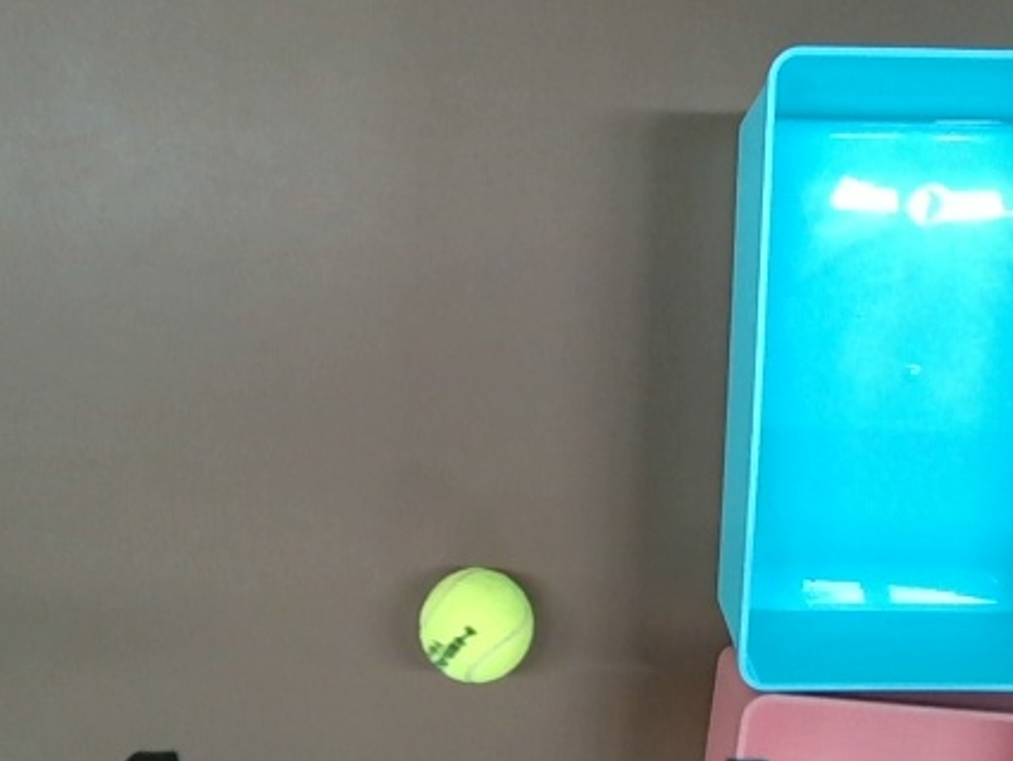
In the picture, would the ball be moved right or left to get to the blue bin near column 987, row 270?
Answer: right
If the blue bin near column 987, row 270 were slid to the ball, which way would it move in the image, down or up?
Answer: down
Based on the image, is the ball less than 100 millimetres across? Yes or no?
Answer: yes
